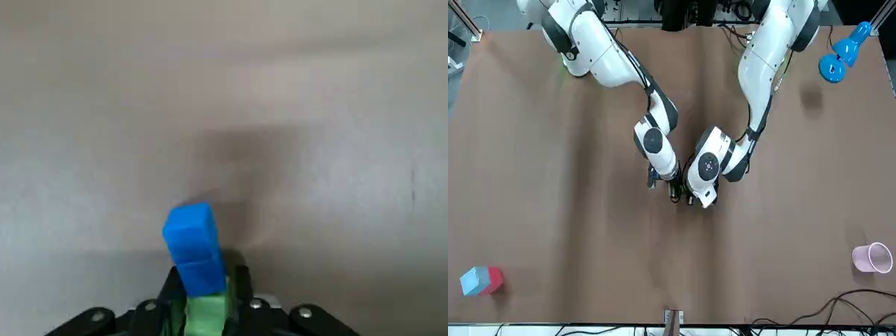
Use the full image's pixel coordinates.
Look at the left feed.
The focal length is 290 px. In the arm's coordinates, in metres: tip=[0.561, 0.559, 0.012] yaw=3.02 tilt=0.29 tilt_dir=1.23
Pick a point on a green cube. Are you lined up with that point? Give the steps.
Green cube: at (204, 317)
Where the gripper would land: (212, 278)
Gap right in the picture ≈ 0.000 m
Gap up in the picture ≈ 0.005 m, after correcting for the viewing angle (in raw pixels, the point is below the landing spot)
Picture right, in the arm's axes = (cos(yaw), sin(yaw)) = (cos(3.02), sin(3.02)) = (-0.993, 0.121)
Picture up, in the arm's axes = (-sin(yaw), cos(yaw)) = (-0.121, -0.993)
Move = gap right × picture right + gap up × picture up = 0.000 × (-0.993, 0.121) + 0.005 × (-0.121, -0.993) = (-0.001, -0.005) m
Target = tip + move = (0.561, 0.559) + (-0.001, -0.005) = (0.560, 0.554) m
Length of the move = √((-0.001)² + (-0.005)²) = 0.005 m
Lined up (within 0.02 m)? 0.005 < 0.02, so yes
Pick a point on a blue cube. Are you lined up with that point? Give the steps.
Blue cube: at (193, 247)
Where the gripper would land: (212, 278)
Gap right in the picture ≈ -0.004 m
Gap up in the picture ≈ 0.038 m
Picture right, in the arm's axes = (cos(yaw), sin(yaw)) = (cos(3.02), sin(3.02)) = (-0.993, 0.121)
Picture up, in the arm's axes = (-sin(yaw), cos(yaw)) = (-0.121, -0.993)
Move = gap right × picture right + gap up × picture up = -0.004 × (-0.993, 0.121) + 0.038 × (-0.121, -0.993) = (-0.001, -0.038) m
Target = tip + move = (0.561, 0.559) + (-0.001, -0.038) = (0.560, 0.521) m
Length of the move = √((-0.001)² + (-0.038)²) = 0.038 m
Lined up (within 0.02 m)? 0.038 ≥ 0.02, so no
